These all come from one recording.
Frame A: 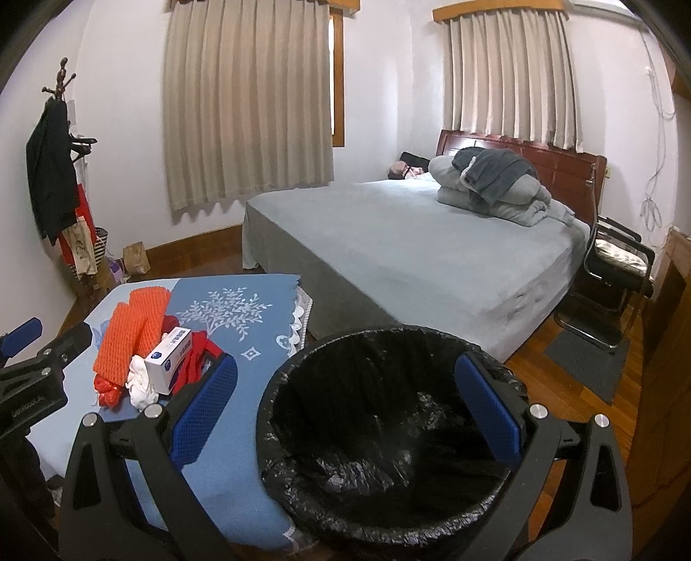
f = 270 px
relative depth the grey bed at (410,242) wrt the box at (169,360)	627 millimetres
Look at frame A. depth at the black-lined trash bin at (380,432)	397 millimetres
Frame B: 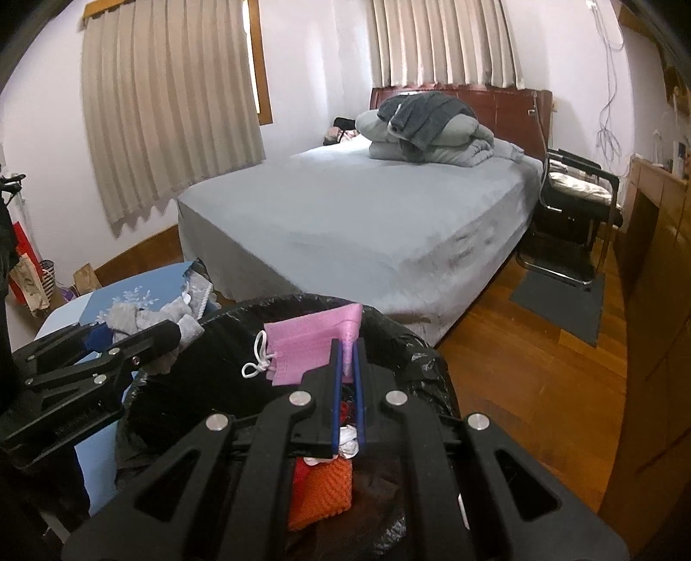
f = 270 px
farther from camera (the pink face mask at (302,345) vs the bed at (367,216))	the bed
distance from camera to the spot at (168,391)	251 millimetres
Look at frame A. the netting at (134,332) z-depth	308 millimetres
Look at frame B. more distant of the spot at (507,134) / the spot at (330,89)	the spot at (330,89)
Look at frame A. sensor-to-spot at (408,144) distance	2842 millimetres
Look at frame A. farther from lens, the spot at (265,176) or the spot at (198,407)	the spot at (265,176)
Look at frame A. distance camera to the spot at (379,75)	2256 millimetres
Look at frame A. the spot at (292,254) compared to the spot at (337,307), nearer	the spot at (337,307)
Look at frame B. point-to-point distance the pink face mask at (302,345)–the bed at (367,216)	564 millimetres
